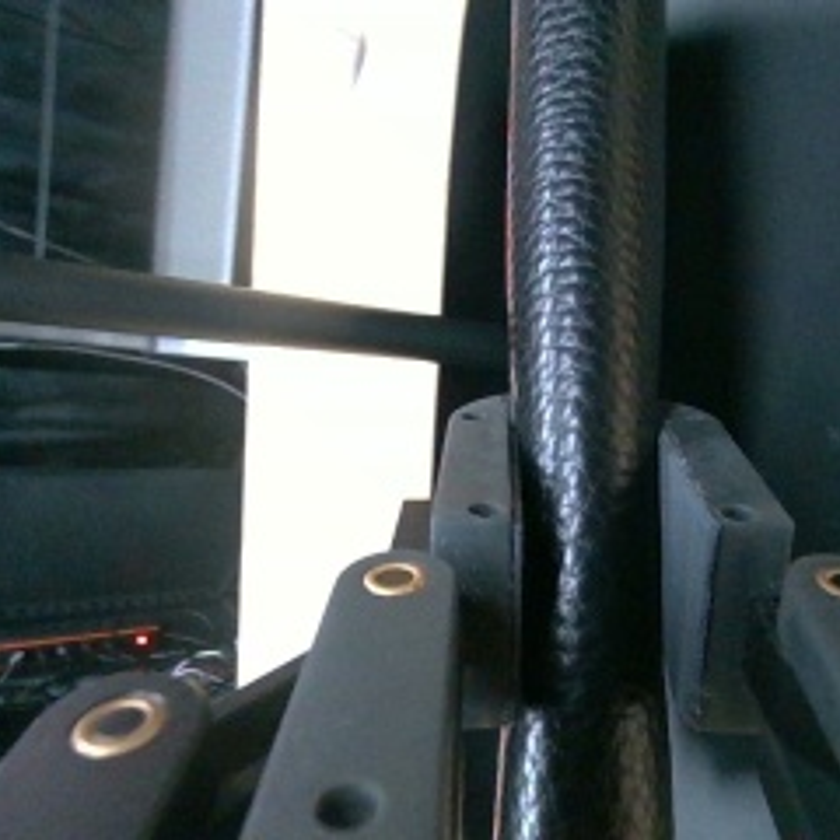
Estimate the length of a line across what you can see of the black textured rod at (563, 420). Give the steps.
True span ~ 1.9 cm
Edge pixels: (512, 420), (656, 420)
Span in pixels = 656 - 512 = 144 px
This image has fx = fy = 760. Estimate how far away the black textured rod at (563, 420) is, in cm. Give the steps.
Depth = focal length * true span / span in pixels = 760 * 1.9 / 144 = 10.0 cm
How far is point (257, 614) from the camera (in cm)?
37.4
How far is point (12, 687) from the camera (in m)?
1.479
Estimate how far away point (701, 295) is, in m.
0.176
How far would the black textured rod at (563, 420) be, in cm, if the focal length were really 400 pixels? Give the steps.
Depth = focal length * true span / span in pixels = 400 * 1.9 / 144 = 5.3 cm
